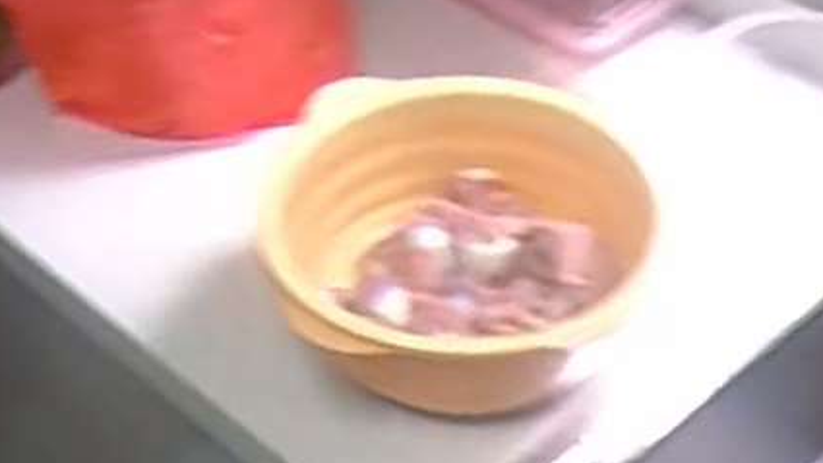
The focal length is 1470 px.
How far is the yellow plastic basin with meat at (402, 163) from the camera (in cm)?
97.0
